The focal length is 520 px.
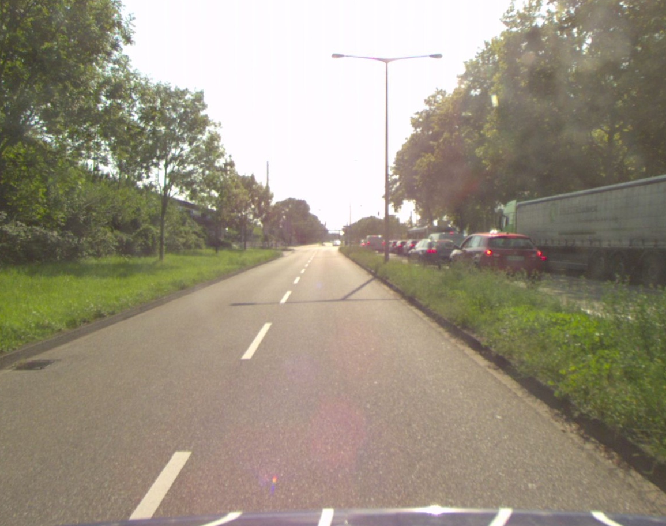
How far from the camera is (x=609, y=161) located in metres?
27.3

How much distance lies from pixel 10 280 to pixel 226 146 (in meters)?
15.2

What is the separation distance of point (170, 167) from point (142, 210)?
756cm

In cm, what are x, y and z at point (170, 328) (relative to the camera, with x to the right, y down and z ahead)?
(-315, 126, 1015)

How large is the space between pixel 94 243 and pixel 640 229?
22.8 m

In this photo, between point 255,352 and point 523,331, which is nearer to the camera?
point 523,331

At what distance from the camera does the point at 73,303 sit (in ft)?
38.9

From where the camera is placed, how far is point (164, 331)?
9870mm

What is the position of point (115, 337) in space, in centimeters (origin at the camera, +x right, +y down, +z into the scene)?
(-393, 133, 948)

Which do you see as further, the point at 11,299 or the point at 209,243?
the point at 209,243

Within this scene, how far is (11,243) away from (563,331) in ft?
65.2

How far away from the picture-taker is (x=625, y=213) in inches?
701

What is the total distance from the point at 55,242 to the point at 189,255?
527 inches

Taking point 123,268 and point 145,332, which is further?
point 123,268

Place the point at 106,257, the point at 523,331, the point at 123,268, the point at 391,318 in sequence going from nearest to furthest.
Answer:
the point at 523,331
the point at 391,318
the point at 123,268
the point at 106,257

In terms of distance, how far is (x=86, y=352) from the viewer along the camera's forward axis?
8.16 m

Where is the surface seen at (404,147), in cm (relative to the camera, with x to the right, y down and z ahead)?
(819, -1328, 5980)

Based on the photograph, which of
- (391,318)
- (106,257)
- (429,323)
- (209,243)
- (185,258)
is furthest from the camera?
(209,243)

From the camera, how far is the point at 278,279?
21.7m

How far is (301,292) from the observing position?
16180 millimetres

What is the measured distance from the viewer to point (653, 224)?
641 inches

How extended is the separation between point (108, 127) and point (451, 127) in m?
33.8

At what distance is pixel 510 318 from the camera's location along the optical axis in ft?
26.0
